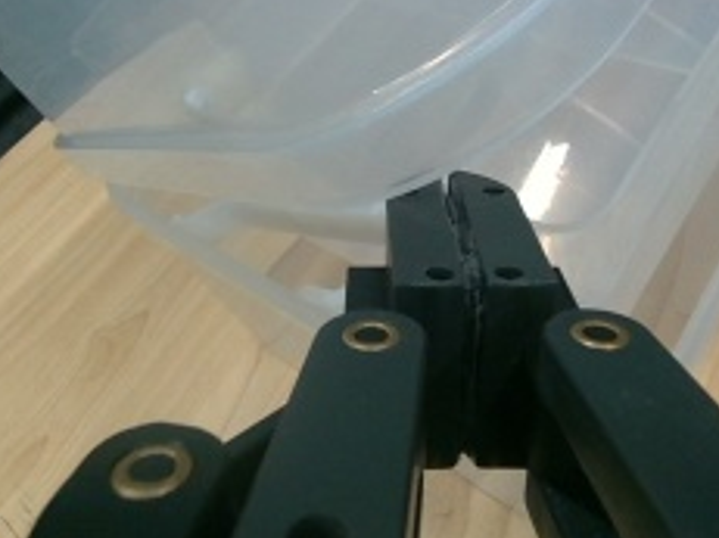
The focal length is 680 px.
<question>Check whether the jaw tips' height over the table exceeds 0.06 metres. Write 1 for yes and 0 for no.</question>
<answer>1</answer>
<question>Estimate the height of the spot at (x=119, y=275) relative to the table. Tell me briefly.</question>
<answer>It's 0.000 metres up.</answer>
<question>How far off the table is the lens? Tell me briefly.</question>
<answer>It's 0.236 metres up.</answer>
